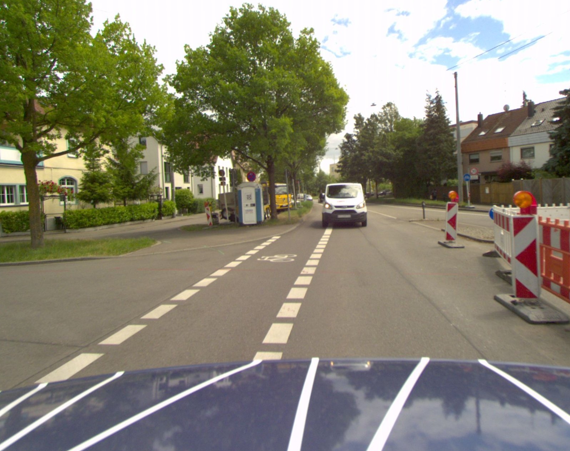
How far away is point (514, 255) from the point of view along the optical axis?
12.4 feet

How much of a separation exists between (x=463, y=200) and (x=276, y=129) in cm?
2464

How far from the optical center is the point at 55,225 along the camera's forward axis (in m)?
21.0

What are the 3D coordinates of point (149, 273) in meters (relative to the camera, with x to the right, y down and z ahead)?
(-3.03, 1.06, 7.90)

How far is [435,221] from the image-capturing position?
1862 cm

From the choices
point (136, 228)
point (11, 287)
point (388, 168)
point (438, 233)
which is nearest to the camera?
point (11, 287)

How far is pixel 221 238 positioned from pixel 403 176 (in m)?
39.7

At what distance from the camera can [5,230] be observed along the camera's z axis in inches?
775

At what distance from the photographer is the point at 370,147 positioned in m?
54.1

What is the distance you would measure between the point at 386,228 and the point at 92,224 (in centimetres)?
1816

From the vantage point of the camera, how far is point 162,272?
791 centimetres

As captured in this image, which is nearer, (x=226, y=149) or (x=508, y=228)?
(x=508, y=228)

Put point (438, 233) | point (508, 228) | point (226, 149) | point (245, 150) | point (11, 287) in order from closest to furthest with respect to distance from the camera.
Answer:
point (508, 228), point (11, 287), point (438, 233), point (226, 149), point (245, 150)

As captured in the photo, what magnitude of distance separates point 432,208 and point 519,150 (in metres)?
11.9

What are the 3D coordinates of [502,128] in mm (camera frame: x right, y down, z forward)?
(25474, -11214, 34798)

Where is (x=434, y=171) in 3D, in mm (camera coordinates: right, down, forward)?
(17850, -6348, 36523)

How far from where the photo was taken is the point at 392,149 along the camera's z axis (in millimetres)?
41651

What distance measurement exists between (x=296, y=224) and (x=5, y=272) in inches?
426

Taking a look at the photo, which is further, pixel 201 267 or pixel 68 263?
pixel 68 263

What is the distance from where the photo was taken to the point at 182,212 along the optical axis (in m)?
40.6

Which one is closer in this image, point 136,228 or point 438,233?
point 438,233

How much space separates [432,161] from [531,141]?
403 inches

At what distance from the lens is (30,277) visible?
8566 mm
